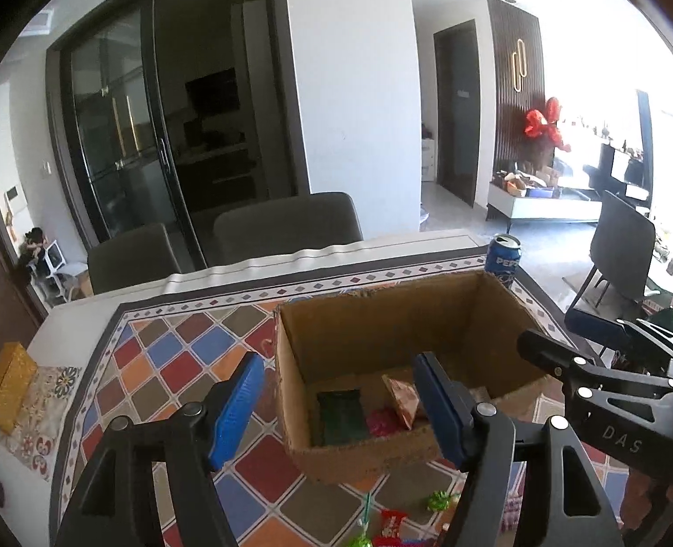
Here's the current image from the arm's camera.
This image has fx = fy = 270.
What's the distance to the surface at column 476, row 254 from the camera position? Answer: 57.9 centimetres
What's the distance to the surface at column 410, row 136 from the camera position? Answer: 122.5 centimetres
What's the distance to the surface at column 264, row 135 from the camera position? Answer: 131.8 centimetres
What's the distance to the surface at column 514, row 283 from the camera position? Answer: 47.7 centimetres
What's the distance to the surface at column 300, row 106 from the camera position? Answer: 107.2 centimetres
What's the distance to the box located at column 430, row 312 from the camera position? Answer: 29.3 centimetres
